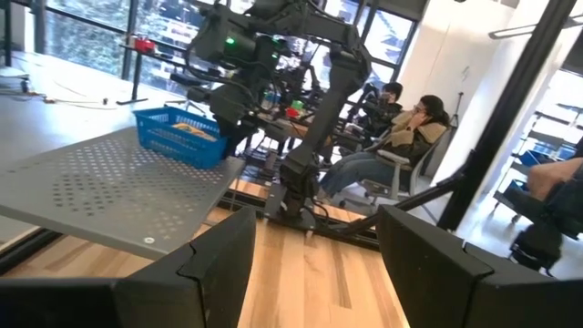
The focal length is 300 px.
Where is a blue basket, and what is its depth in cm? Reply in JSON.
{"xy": [180, 145], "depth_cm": 48.3}
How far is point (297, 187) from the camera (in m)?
0.67
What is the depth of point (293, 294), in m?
0.50
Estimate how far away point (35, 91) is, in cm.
345.9
